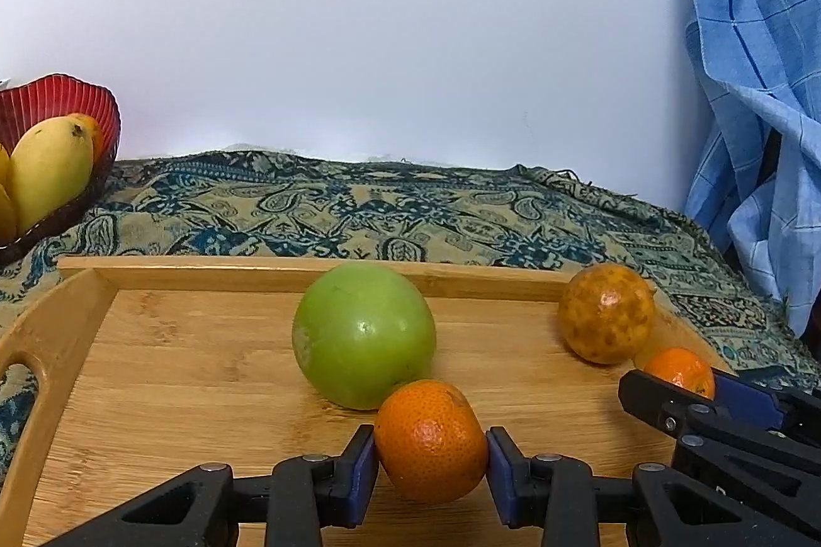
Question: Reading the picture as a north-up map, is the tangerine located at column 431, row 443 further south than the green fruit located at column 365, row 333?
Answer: Yes

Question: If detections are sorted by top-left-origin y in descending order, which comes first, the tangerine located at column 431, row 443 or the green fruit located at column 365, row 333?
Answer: The tangerine

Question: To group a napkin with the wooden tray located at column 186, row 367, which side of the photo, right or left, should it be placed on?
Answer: Left

